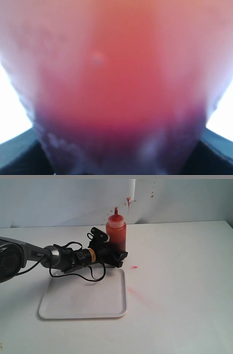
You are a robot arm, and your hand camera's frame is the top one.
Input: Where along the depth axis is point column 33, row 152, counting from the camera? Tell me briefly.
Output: Maybe 7.2 centimetres.
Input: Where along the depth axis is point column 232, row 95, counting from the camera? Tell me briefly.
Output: Maybe 16.6 centimetres.
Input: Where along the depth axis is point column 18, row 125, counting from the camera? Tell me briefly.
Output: Maybe 14.1 centimetres.
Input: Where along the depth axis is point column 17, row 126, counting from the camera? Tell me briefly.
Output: Maybe 13.9 centimetres.
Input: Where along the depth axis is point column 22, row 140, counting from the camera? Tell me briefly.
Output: Maybe 7.4 centimetres.
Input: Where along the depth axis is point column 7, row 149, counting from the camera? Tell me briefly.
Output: Maybe 6.7 centimetres.
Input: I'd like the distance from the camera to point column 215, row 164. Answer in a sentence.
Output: Its depth is about 7.1 centimetres.
